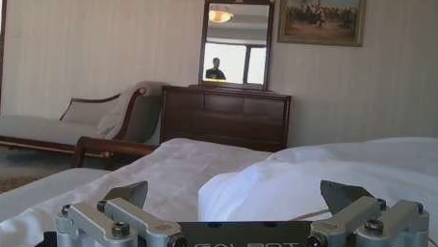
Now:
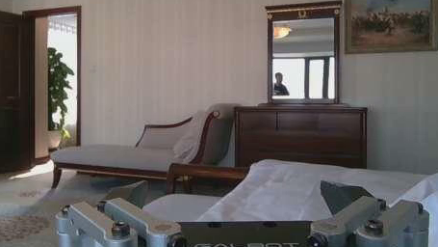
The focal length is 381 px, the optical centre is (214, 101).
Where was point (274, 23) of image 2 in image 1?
[212, 5]
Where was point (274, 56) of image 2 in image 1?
[211, 40]
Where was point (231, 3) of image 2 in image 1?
out of view
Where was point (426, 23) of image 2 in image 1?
[354, 20]
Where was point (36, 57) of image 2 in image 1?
out of view
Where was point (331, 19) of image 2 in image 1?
[267, 7]
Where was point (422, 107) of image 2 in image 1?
[342, 99]
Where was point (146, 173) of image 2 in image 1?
[67, 147]
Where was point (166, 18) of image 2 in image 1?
out of view
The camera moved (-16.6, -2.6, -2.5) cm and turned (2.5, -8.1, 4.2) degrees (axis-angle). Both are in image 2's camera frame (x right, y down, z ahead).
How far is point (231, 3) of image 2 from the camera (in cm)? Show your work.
Same point in image 1: out of view, so can't triangulate
Depth ≈ 400.6 cm
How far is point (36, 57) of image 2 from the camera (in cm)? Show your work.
Same point in image 1: out of view, so can't triangulate
Depth ≈ 498.2 cm
